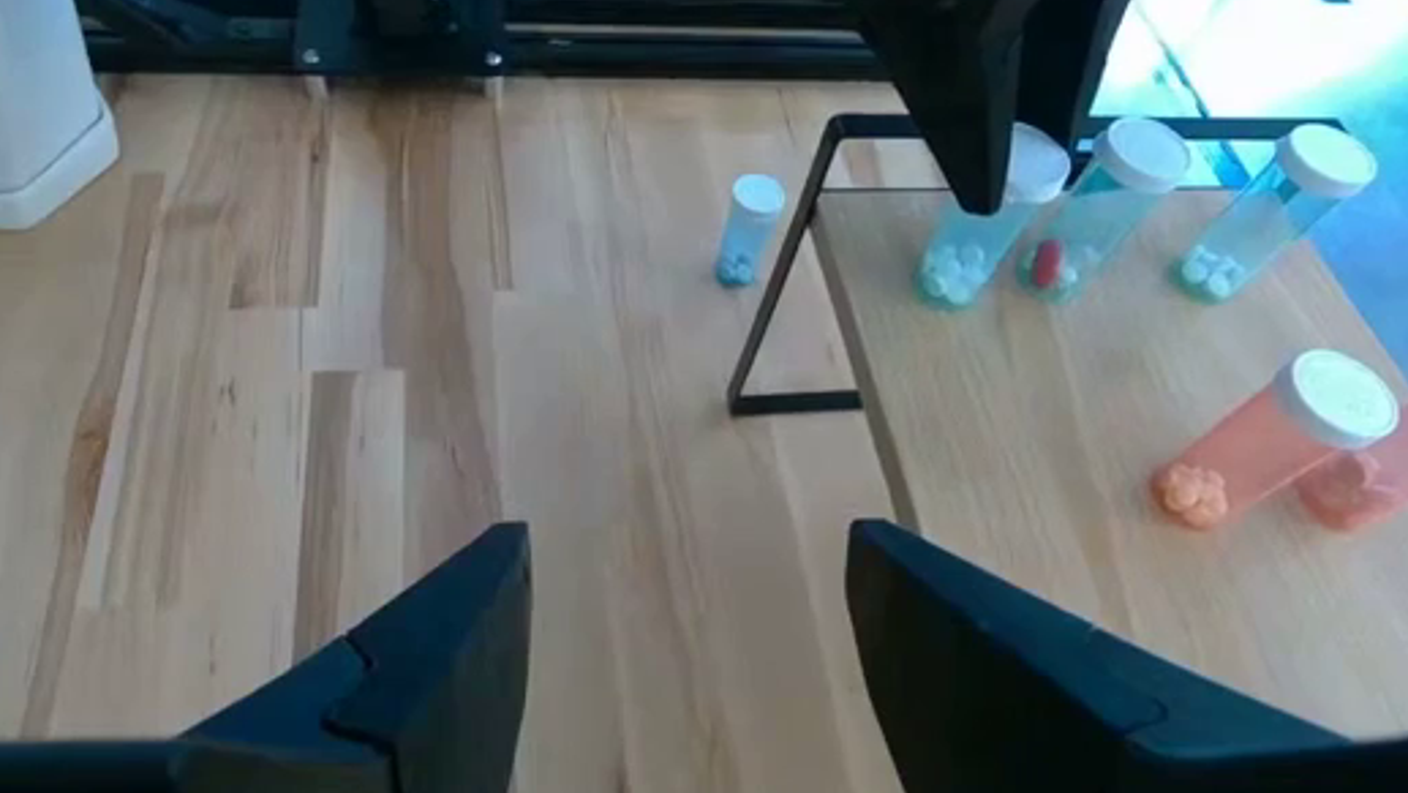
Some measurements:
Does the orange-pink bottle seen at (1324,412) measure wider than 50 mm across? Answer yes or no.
no
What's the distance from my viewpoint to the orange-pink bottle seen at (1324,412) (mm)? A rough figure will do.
215 mm
